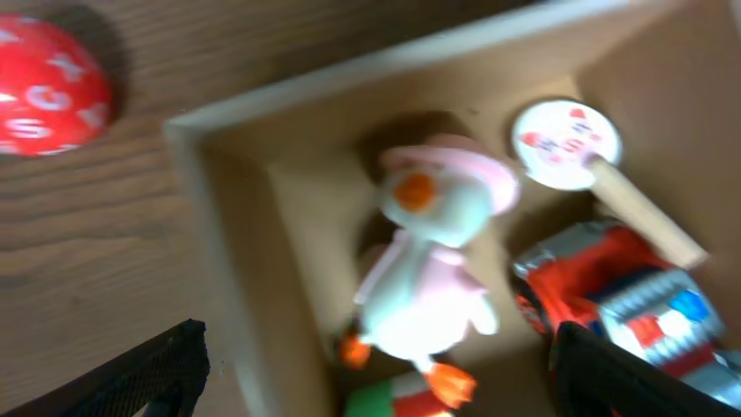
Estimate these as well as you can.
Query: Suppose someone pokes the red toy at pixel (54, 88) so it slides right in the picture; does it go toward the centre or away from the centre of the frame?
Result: toward the centre
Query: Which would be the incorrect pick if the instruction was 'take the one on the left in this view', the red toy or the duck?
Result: the duck
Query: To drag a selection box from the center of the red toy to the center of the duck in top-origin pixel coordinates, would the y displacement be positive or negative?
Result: positive
